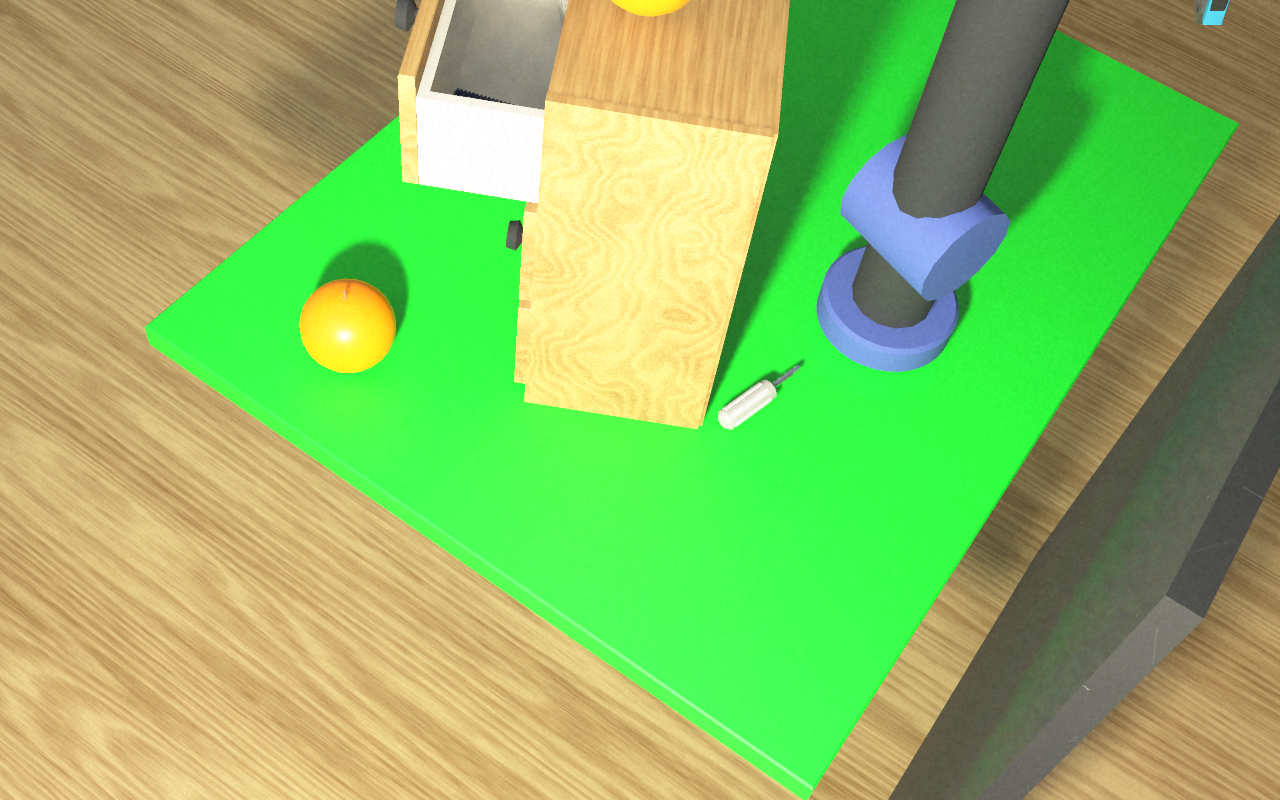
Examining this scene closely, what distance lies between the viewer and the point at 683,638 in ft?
3.768

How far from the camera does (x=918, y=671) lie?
217.4cm

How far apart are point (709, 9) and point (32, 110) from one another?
6.526ft

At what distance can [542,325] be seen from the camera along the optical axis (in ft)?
3.825

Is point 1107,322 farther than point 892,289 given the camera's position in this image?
Yes

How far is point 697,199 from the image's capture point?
1021mm

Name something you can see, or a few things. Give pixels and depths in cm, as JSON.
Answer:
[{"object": "screwdriver", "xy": [752, 401], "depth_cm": 126.2}]

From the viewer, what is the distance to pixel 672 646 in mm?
1143

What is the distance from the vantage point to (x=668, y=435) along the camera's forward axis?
1257mm

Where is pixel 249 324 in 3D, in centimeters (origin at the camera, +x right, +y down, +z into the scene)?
(-35.1, -6.8, 127.5)

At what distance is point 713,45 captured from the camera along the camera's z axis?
1.009 metres

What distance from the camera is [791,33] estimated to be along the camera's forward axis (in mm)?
1572

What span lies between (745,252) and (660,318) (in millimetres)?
105

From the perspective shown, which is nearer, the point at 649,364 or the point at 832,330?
the point at 649,364

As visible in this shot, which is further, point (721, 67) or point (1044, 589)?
point (1044, 589)

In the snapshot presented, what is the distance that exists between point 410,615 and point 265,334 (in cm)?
94.6

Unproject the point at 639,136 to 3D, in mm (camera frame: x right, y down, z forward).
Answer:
(0, -181, 977)

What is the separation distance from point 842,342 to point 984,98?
0.307 metres
